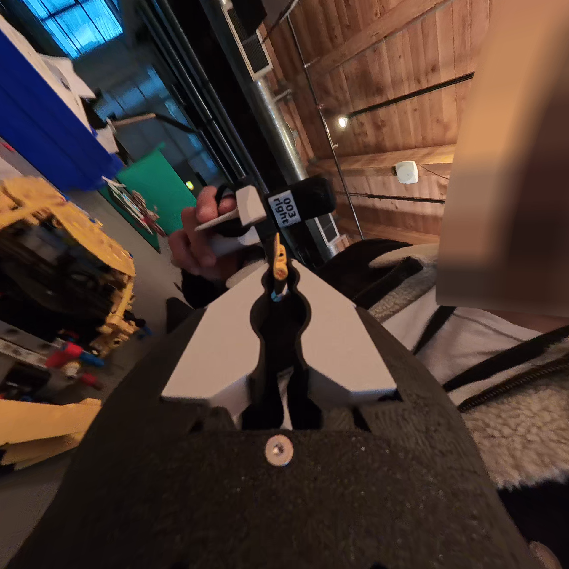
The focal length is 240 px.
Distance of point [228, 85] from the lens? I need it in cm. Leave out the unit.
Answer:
452.6
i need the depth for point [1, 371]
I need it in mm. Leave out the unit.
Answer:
102
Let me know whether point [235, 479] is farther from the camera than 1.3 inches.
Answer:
yes
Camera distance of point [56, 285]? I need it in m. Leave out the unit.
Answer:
0.145
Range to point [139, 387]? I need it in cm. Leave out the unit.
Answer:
6.6
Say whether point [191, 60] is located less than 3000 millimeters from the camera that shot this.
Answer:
no
